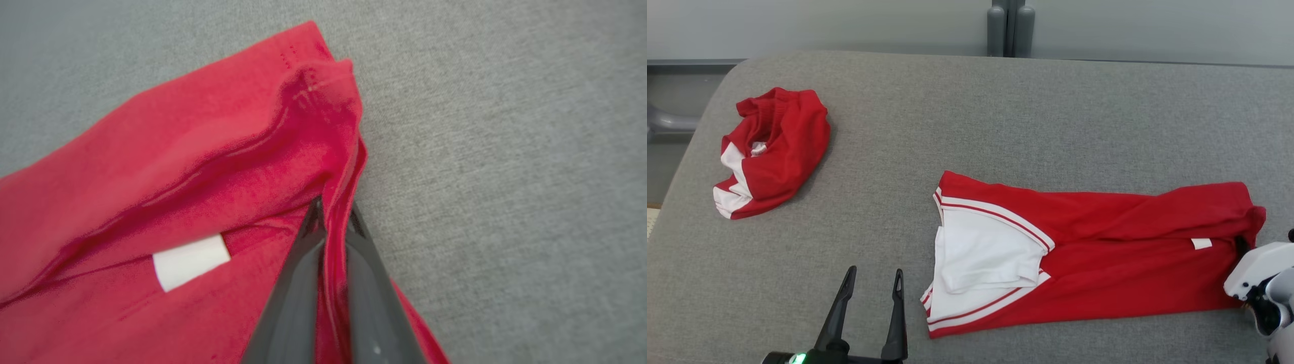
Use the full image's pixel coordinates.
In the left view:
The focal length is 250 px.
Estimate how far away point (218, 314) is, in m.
0.085
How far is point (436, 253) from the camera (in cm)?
8.4
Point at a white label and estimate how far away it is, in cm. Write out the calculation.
Position in the image: (191, 260)
Endpoints: (156, 274), (225, 244)
Size in pixels = √((225 - 156)² + (274 - 244)²) = 75 px
Physical size ≈ 2.9 cm
Depth = focal length × physical size / size in pixels = 250 × 2.9 / 75 = 9.7 cm
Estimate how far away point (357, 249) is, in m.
0.073
